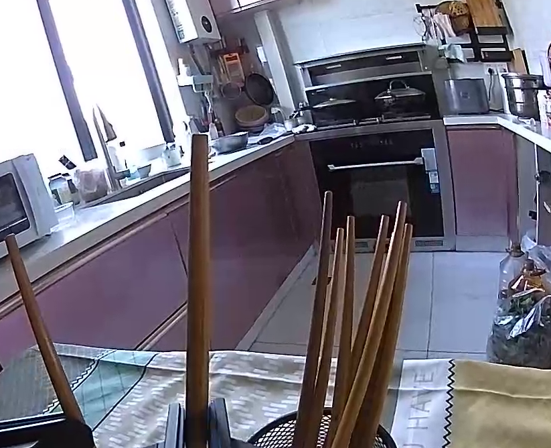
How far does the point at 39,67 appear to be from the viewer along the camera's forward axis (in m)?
1.633

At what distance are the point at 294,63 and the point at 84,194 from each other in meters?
1.918

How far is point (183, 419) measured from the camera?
3.97 inches

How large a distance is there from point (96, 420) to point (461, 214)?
7.702 feet

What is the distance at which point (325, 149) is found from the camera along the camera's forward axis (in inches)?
96.75

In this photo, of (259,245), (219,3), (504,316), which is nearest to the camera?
(504,316)

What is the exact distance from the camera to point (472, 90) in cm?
216.5

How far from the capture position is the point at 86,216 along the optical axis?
48.50 inches

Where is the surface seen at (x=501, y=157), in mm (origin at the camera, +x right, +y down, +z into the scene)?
(1303, -437, 2094)

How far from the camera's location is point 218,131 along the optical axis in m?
2.632

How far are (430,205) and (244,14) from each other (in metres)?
1.815

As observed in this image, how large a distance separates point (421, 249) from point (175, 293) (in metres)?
1.694

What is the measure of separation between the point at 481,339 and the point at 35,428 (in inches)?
68.72

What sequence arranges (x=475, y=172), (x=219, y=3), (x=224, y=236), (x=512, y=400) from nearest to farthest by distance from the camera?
(x=512, y=400), (x=224, y=236), (x=475, y=172), (x=219, y=3)

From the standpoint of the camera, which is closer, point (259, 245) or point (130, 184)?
point (130, 184)

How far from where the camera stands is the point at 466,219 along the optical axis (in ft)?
7.540

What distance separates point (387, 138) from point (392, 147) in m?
0.056

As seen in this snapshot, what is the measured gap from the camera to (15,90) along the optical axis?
149.2cm

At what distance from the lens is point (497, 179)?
7.044 ft

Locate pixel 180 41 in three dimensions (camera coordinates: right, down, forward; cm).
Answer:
(-55.1, -122.2, 247.1)

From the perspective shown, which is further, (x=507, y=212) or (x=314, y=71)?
(x=314, y=71)

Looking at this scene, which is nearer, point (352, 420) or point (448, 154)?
point (352, 420)

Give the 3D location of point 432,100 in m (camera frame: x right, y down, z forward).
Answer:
(1.002, -0.808, 2.398)
